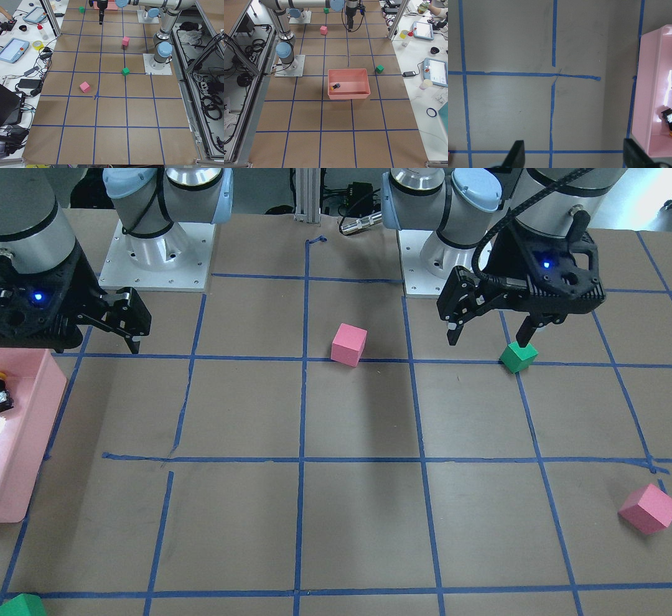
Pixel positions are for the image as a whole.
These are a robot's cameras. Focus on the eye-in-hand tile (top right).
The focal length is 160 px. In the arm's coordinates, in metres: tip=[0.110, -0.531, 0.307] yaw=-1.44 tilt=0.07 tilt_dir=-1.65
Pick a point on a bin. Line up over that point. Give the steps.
Bin: at (652, 87)
Going straight down, the gripper lands at: (558, 92)
Gap right in the picture ≈ 0.220 m
Gap up in the picture ≈ 0.019 m
Picture right, in the arm's axes = (cos(yaw), sin(yaw)) = (cos(-1.44), sin(-1.44)) = (0.130, -0.991)
Picture up, in the arm's axes = (-sin(yaw), cos(yaw)) = (0.991, 0.130)
Move = gap right * picture right + gap up * picture up = 0.220 * (0.130, -0.991) + 0.019 * (0.991, 0.130) = (0.047, -0.216) m
Target = tip + move = (0.110, -0.531) + (0.047, -0.216) = (0.157, -0.747) m
Distance to move = sqrt(0.047^2 + (-0.216)^2) = 0.221 m
Lined up to begin with (within 0.02 m)? 0.221 >= 0.02, so no
